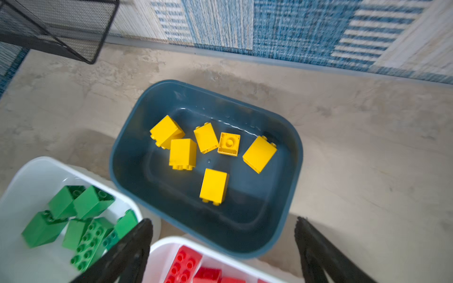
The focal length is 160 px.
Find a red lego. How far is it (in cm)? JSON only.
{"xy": [186, 261], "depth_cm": 21.8}
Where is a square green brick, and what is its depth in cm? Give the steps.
Location: (93, 201)
Edge pixels: (82, 193), (100, 213)
Span in pixels = sqrt((100 - 82)**2 + (213 - 193)**2) = 27 px
Real span ~ 4.3 cm
Depth = focal length * real span / span in pixels = 160 * 4.3 / 27 = 25.5 cm
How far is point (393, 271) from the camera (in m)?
0.196
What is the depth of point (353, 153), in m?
0.236
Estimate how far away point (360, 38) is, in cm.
24.2
